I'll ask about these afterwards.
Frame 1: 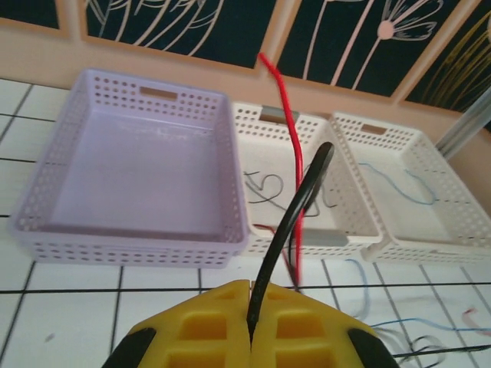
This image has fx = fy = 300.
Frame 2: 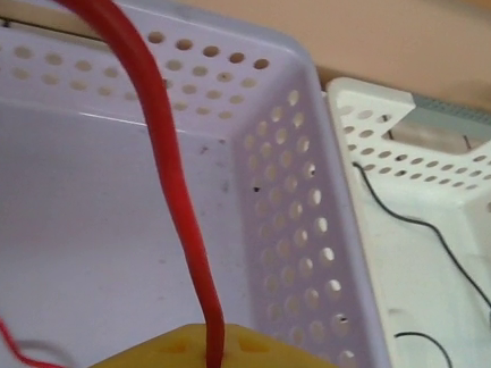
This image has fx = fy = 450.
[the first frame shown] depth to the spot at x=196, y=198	49 cm
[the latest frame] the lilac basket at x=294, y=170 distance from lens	24 cm
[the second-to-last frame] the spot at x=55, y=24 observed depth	50 cm
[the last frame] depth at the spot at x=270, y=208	25 cm
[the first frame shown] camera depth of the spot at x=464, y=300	52 cm
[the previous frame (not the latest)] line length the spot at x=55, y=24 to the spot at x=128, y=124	19 cm
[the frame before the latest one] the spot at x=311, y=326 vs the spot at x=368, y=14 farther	The spot at x=368, y=14
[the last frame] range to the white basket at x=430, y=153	31 cm
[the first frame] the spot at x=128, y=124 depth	56 cm
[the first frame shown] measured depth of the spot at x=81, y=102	50 cm
